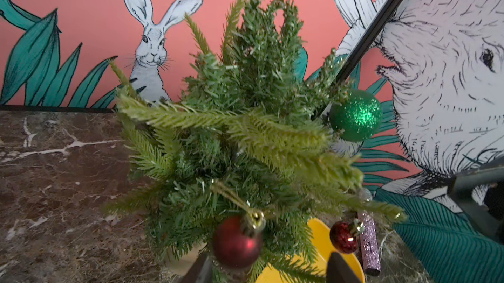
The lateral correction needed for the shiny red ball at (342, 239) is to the right.
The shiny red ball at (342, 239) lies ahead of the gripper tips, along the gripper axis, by 8.9 centimeters.
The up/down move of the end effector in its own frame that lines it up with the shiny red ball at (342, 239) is 9.3 centimeters down.
